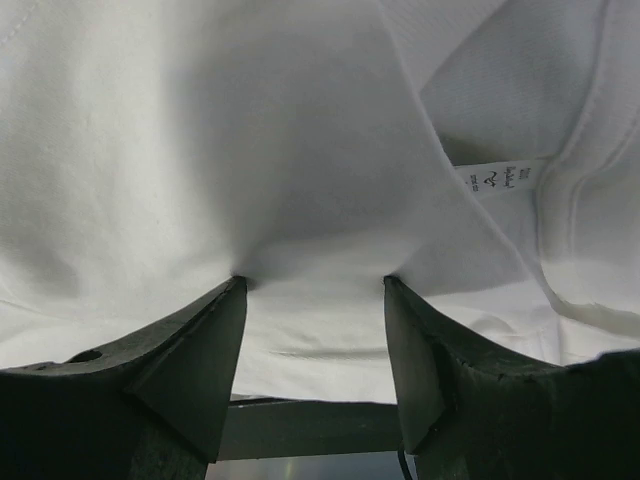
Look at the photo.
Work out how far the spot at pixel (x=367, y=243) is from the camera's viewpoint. 5.4in.
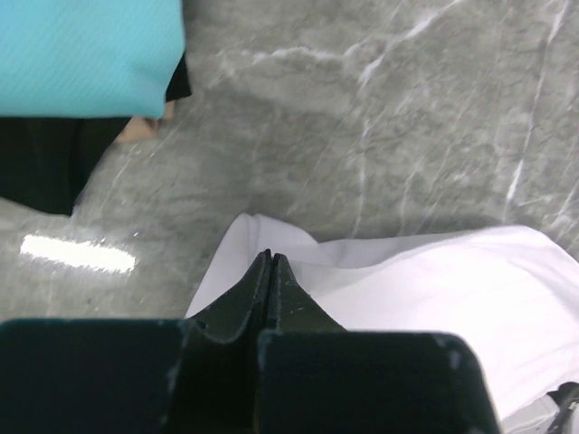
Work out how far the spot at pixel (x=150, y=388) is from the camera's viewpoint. 1.2in.
